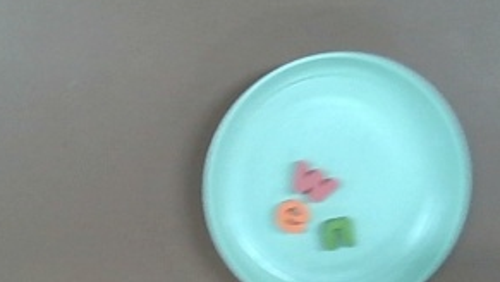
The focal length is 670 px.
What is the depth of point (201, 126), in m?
0.51
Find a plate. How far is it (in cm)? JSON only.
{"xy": [339, 160], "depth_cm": 51.1}
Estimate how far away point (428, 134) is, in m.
0.50
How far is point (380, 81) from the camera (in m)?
0.49
